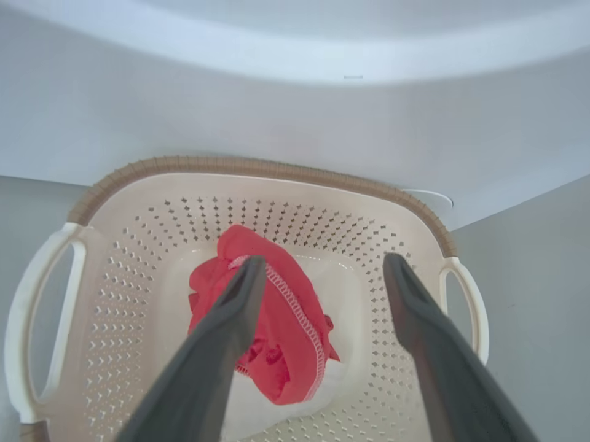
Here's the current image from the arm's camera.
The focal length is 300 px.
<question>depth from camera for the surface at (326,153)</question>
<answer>9.8 inches</answer>
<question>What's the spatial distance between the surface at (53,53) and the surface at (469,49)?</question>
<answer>8.8 inches</answer>
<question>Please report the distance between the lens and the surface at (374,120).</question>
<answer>8.2 inches</answer>
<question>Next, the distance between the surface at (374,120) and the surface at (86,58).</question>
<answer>6.9 inches</answer>
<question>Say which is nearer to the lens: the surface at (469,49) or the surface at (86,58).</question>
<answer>the surface at (469,49)</answer>
